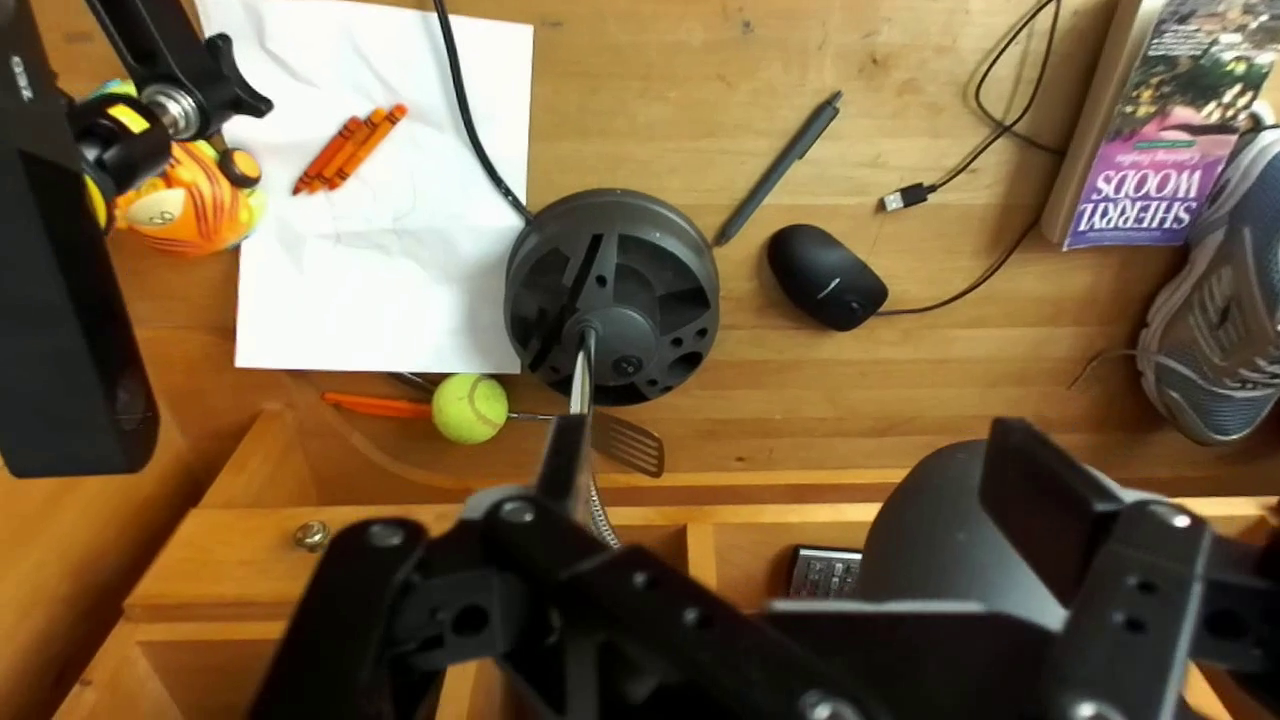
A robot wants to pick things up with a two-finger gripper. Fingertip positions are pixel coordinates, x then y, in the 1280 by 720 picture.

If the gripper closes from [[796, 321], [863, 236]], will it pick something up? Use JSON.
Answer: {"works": true}

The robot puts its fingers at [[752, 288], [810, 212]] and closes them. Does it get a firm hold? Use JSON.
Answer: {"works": false, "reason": "slips"}

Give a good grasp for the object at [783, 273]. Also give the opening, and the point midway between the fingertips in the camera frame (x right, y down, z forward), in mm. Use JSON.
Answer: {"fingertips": [[791, 314], [862, 241]], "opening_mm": 80, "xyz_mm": [146, -67, 588]}

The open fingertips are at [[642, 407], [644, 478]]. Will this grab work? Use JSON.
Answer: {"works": true}

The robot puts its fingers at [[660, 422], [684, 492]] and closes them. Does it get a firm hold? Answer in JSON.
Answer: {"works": false, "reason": "finger_hits_object"}

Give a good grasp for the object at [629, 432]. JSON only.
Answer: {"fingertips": [[646, 405], [648, 479]]}

